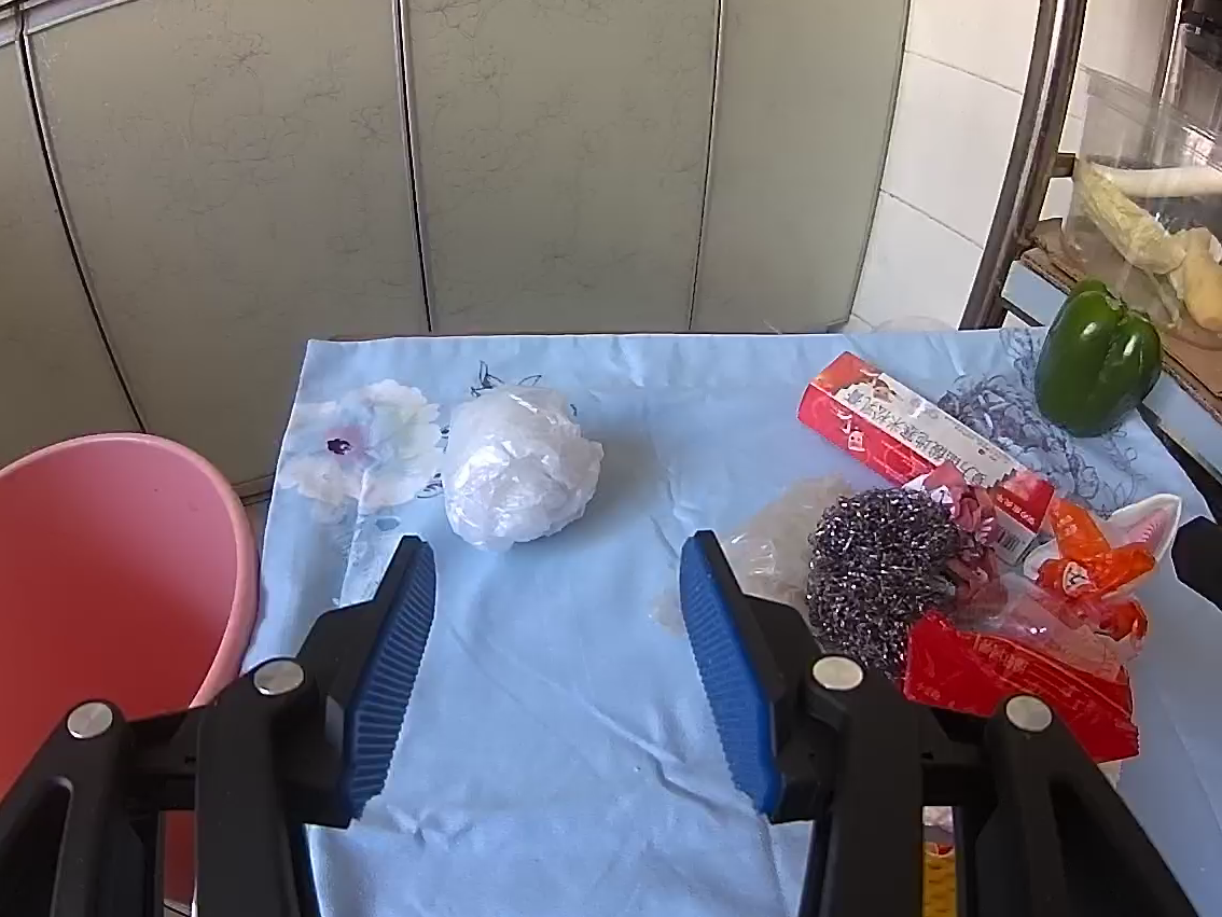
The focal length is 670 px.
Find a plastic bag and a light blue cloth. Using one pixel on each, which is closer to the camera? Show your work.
Plastic bag: at (522, 468), depth ≈ 24.1 cm
Light blue cloth: at (557, 871), depth ≈ 16.4 cm
Depths: 16.4 < 24.1
Closer to the camera: light blue cloth
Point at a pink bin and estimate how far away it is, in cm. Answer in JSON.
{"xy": [96, 569], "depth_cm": 32.0}
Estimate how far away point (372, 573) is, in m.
0.25
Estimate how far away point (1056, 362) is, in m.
0.31
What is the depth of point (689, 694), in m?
0.22
